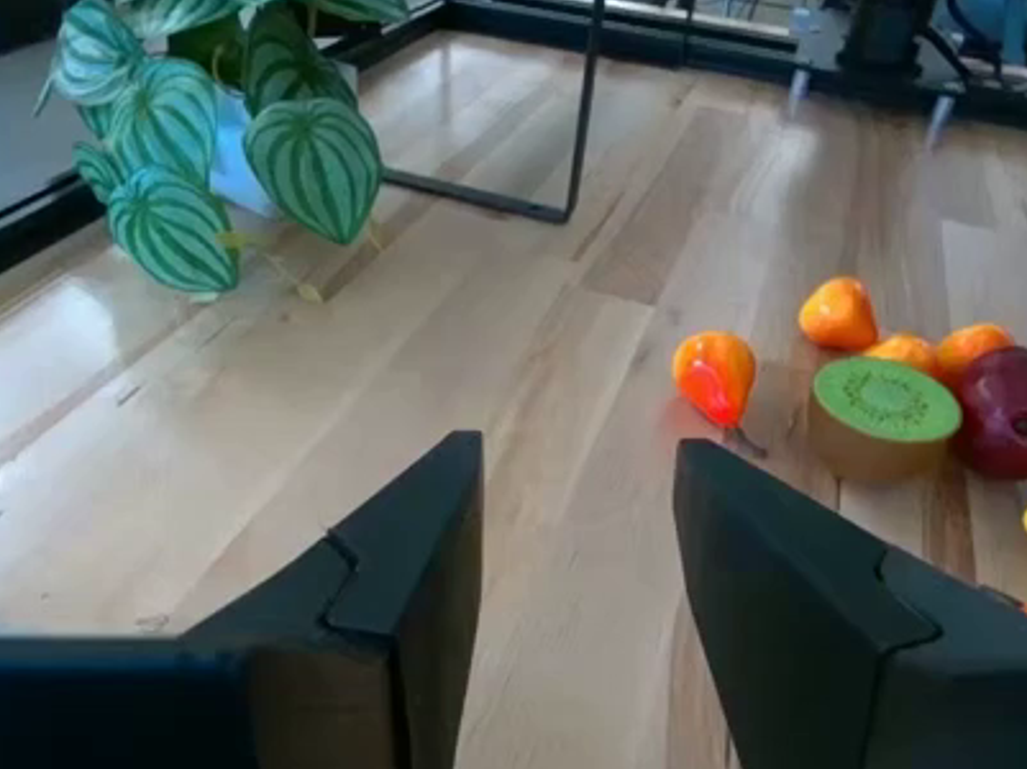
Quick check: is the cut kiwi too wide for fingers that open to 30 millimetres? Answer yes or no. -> yes
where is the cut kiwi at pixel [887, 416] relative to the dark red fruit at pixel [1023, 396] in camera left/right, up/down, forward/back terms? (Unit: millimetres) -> 49 to the left, 7 down, 4 back
